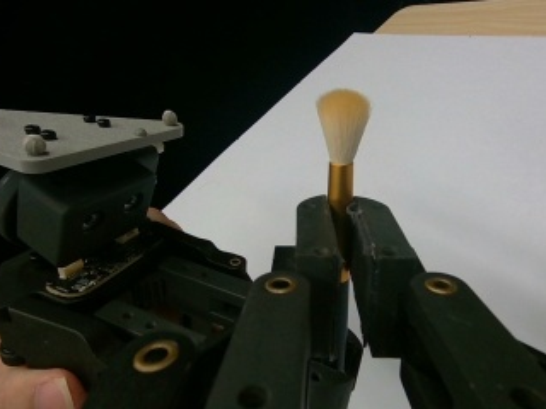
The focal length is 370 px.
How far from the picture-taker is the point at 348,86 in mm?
467

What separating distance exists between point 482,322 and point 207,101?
882mm

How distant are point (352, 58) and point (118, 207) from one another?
44.4 centimetres

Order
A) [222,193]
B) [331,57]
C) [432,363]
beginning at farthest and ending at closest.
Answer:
[331,57]
[222,193]
[432,363]

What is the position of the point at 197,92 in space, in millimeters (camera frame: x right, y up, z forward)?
(-170, 255, 864)

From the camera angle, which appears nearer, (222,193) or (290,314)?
(290,314)

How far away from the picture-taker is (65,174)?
146mm

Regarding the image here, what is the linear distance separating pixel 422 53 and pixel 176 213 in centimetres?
36.4

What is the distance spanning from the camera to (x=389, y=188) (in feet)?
1.041

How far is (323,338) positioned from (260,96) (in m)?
0.905

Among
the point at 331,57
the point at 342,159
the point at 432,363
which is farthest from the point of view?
the point at 331,57

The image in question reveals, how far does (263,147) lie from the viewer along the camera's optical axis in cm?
48.4

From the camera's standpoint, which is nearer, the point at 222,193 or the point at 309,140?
the point at 309,140

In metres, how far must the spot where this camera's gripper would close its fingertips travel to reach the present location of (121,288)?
0.094

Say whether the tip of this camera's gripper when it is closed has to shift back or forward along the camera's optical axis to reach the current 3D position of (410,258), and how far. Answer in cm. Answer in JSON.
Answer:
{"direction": "back", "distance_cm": 3.6}

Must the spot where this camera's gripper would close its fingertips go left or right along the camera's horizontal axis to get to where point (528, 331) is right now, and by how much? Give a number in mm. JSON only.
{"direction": "right", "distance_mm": 119}

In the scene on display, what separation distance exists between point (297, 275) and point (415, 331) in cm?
2.5

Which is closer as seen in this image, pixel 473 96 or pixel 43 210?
pixel 43 210

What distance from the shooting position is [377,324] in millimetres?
79

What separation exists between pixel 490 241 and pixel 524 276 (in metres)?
0.033

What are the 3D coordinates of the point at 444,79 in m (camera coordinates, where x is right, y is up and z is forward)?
(0.180, 0.132, 0.373)

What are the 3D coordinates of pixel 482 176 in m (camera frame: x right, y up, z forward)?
(0.161, 0.022, 0.270)

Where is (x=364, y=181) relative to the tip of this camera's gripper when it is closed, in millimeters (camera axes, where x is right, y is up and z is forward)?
(66, 28, 229)

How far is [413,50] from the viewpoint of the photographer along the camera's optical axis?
442 millimetres

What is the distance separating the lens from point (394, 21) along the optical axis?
561 mm

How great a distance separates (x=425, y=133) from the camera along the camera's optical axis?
0.336 meters

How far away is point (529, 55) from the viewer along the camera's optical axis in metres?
0.326
